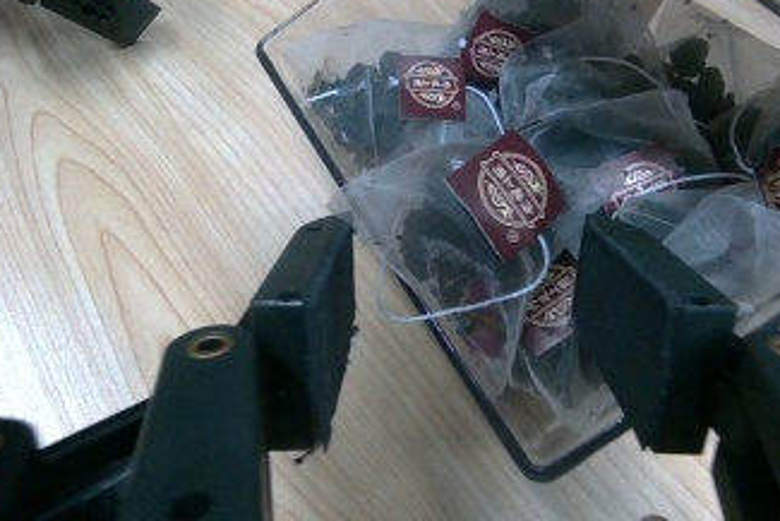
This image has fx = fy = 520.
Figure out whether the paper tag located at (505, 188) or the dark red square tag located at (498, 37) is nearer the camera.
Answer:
The paper tag.
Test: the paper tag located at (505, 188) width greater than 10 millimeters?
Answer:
Yes.
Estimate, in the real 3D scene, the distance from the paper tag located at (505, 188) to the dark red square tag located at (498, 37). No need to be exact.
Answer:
0.05 meters.
